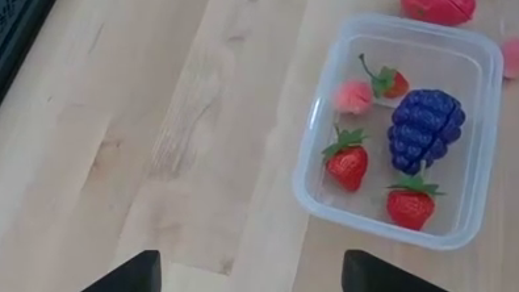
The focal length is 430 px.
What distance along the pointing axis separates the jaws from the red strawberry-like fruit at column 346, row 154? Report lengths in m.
0.214

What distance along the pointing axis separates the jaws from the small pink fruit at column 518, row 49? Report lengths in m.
0.266

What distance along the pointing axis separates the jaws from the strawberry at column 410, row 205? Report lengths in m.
0.182

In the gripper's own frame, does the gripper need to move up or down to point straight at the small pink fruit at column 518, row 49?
up

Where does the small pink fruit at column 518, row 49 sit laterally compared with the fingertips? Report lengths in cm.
right by 23.4

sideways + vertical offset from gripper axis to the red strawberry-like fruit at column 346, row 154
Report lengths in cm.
right by 8.6 / down by 2.2

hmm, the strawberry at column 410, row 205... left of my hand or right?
right

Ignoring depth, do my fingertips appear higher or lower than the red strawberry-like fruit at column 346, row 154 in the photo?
lower

